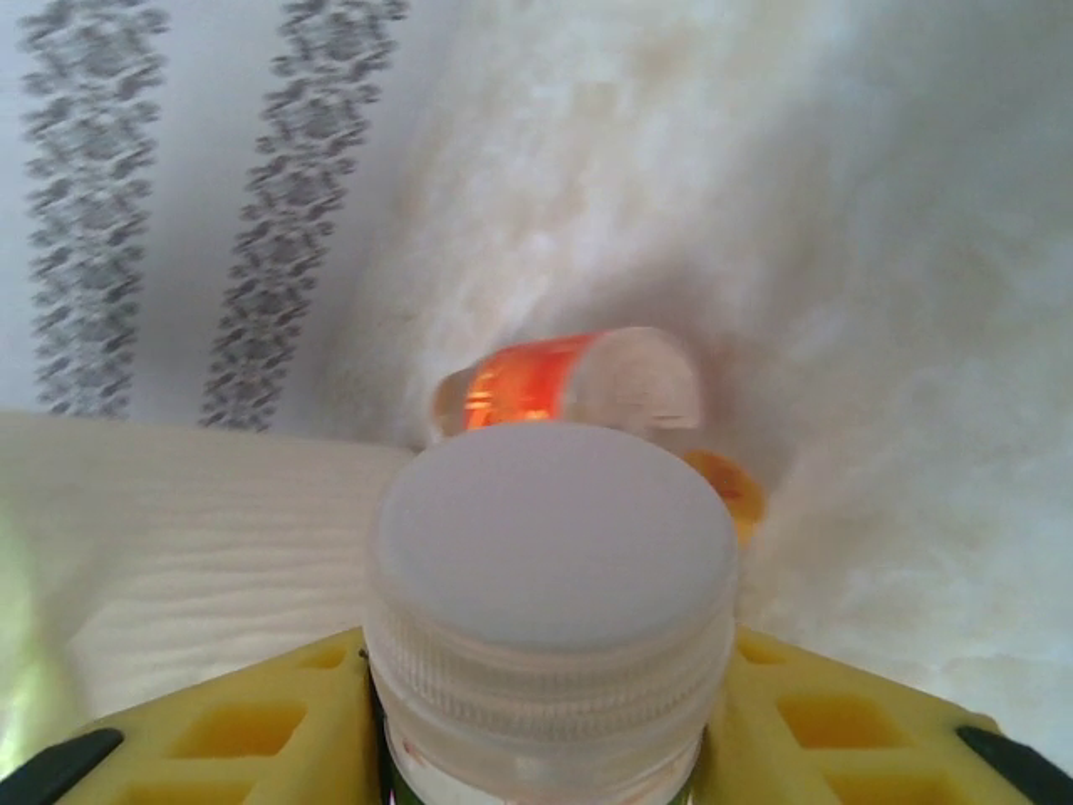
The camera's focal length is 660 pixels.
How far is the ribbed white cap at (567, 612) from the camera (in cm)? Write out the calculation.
Real size ≈ 3.7 cm
Endpoints: (372, 600), (734, 624)
Apparent size = sqrt((734 - 372)^2 + (624 - 600)^2) = 363 px
Depth = focal length * real size / apparent size = 660 * 3.7 / 363 = 6.7 cm
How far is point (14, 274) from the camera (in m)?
0.490
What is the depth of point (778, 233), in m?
0.215
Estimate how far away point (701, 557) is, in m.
0.066
